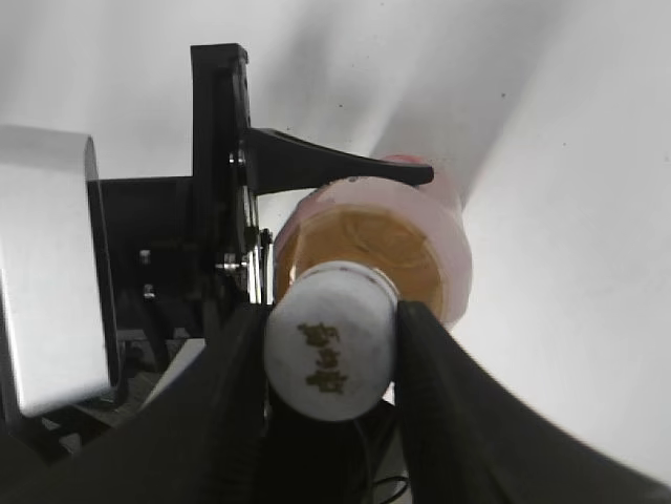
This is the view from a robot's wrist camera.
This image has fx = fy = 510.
Operator: Which of these two is further from the camera: point (570, 308), the white cap at (329, 341)?
Robot: point (570, 308)
Operator: depth of point (74, 278)
In cm, please. Digits only.
Robot: 12.3
Operator: What depth would a depth sensor at the camera report for point (328, 352) (cm)? Digits only.
Robot: 10.4
Operator: Looking at this photo, what's the depth of point (179, 84) (cm)? Digits only.
Robot: 33.2
